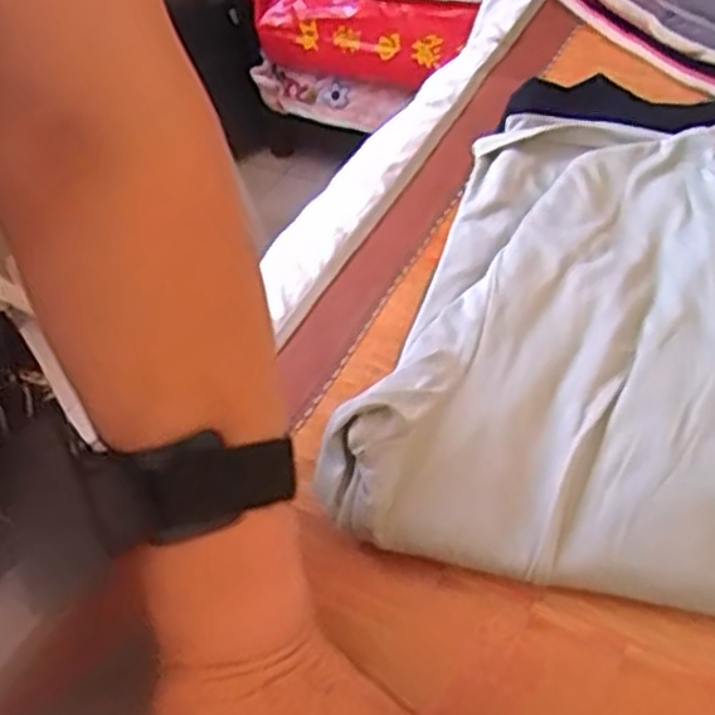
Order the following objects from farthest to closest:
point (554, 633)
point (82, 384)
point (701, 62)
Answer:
1. point (701, 62)
2. point (554, 633)
3. point (82, 384)

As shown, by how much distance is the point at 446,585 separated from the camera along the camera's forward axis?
44.0 cm

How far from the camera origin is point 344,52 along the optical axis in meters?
1.236

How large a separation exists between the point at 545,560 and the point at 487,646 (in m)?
0.050

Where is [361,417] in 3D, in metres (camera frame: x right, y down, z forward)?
(0.003, 0.031, 0.447)

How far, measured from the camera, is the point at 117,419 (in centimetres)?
32.7

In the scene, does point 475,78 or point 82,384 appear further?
point 475,78

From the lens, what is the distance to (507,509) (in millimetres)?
430

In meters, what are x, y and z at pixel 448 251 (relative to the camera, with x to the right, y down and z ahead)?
(0.059, -0.068, 0.561)

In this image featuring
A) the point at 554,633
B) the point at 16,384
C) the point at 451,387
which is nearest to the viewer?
the point at 554,633

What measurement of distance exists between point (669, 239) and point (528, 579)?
0.785 ft

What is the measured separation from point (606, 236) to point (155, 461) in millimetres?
335

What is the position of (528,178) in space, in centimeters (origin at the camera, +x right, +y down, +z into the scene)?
(11.6, -12.1, 58.8)

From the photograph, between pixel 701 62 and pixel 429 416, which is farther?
pixel 701 62

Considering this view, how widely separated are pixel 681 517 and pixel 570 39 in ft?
1.599

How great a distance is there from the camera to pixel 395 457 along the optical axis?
442 millimetres

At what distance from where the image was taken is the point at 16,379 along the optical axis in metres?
0.536

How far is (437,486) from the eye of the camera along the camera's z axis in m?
0.437

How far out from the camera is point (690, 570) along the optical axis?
41.4 cm

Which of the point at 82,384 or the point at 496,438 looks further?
the point at 496,438

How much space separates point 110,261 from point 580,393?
26.4cm

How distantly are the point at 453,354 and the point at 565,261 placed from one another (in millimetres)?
95

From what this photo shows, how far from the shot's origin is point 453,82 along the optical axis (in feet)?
2.363
